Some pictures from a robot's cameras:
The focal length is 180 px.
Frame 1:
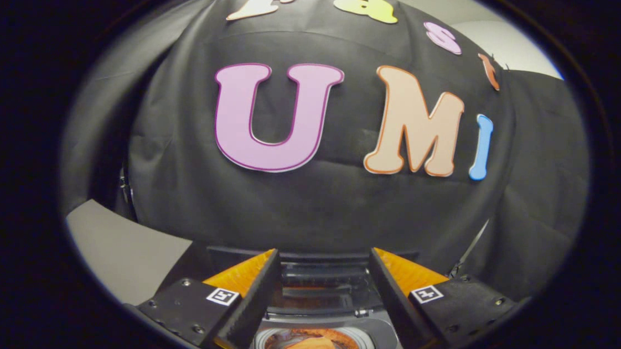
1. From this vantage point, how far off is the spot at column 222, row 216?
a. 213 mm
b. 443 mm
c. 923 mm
b
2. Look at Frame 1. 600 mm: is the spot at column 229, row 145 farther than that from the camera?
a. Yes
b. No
b
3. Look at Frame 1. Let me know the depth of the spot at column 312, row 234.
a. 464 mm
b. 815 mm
a
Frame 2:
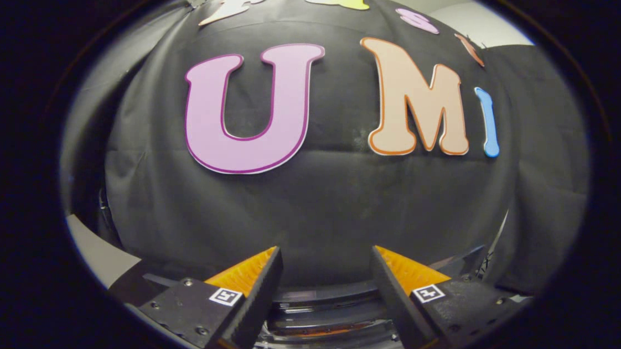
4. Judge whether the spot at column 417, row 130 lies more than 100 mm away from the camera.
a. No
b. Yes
b
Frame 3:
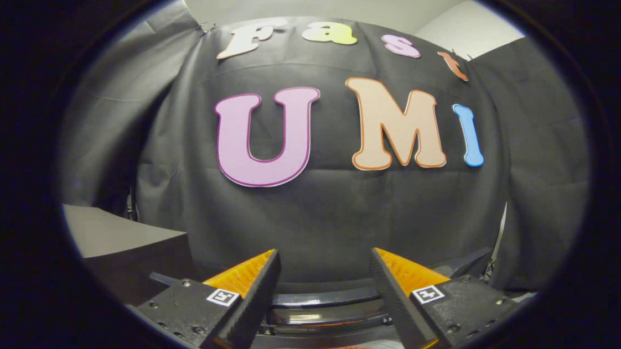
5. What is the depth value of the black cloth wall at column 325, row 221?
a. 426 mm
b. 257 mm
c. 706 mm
a
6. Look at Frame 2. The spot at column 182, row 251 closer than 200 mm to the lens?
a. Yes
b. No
b
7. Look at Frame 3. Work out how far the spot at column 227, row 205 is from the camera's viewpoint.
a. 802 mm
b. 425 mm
b
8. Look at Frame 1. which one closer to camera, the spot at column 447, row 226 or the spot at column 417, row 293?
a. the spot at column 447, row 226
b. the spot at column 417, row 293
b
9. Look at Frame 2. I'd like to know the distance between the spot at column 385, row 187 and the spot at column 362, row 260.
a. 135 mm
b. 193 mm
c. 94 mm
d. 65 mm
b
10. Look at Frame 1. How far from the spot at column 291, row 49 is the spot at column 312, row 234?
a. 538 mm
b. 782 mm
a
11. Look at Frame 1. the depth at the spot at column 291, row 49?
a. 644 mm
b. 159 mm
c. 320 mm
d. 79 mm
c
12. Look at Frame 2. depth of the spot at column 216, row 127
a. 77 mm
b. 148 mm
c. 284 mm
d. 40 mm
c
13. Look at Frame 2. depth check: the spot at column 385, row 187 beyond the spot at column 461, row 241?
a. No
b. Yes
a
